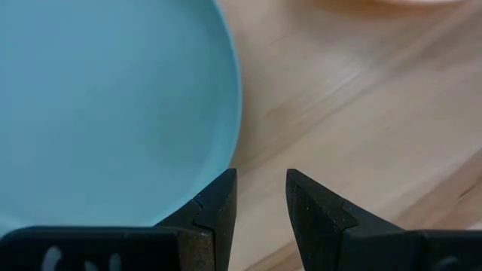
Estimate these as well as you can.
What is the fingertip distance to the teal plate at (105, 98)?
About 3.9 in
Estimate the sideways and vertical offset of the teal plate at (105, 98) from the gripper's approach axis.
3.4 in left and 1.2 in up
